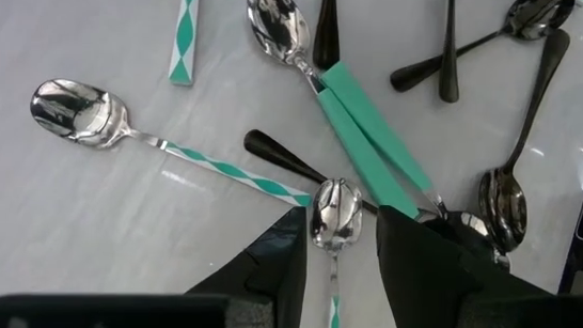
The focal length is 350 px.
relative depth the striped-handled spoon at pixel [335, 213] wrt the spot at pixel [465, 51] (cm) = -3.9
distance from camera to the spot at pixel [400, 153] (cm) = 24.2
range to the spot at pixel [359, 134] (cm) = 24.0
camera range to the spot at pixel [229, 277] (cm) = 6.3
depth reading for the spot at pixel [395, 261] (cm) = 8.4
